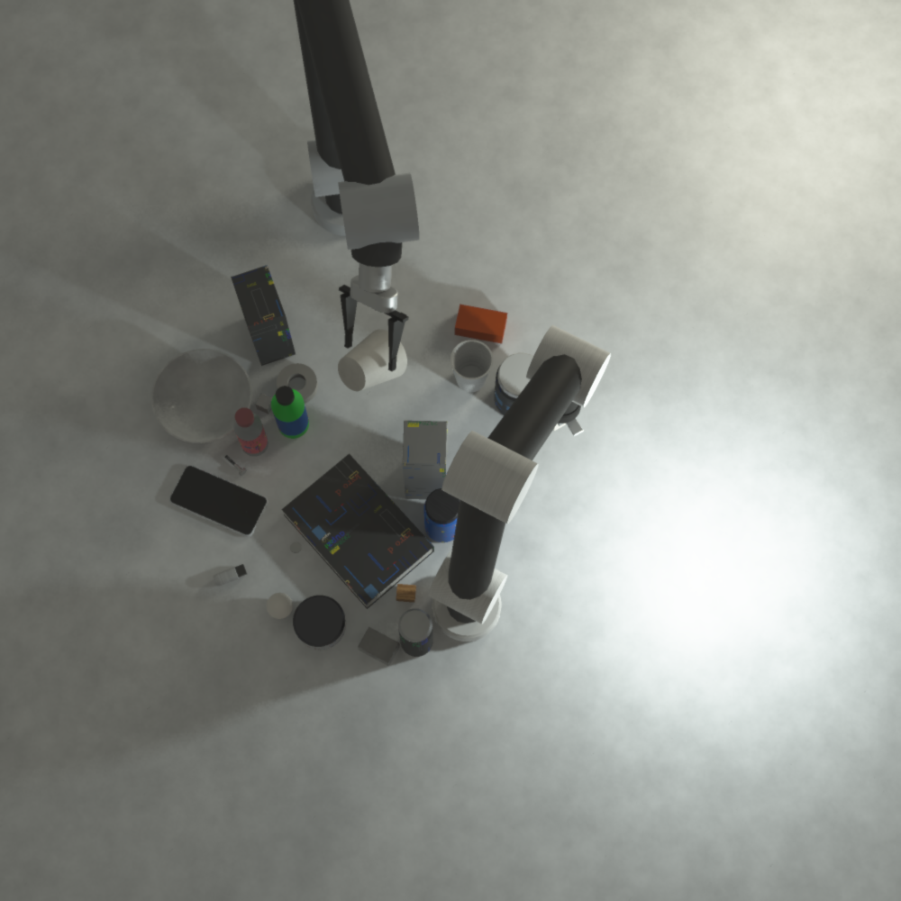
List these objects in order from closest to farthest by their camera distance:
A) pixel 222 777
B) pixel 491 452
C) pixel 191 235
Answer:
pixel 491 452, pixel 222 777, pixel 191 235

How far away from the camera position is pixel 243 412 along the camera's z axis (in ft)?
7.549

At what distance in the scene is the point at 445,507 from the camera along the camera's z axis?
226.6 centimetres

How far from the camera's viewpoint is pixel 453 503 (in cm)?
226.9

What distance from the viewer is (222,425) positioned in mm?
2430

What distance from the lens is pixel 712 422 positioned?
8.021 feet

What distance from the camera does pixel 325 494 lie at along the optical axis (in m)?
2.367

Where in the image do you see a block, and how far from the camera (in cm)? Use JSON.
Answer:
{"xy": [480, 323], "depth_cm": 246.5}

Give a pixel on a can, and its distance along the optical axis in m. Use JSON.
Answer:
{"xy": [319, 622], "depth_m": 2.297}

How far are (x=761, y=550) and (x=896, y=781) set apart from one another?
1.380 feet

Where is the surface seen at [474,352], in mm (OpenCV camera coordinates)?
(41, -167, 2429)

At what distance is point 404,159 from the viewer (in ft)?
8.545

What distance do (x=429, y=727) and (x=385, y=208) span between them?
2.749ft

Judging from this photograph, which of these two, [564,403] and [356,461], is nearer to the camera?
[564,403]

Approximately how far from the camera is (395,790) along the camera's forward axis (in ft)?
7.373

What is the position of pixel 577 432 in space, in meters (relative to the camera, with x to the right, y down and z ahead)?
(0.196, -0.027, 2.198)

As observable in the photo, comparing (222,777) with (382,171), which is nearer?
(382,171)

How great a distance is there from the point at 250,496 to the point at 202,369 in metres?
0.244

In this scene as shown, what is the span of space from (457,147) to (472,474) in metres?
1.038
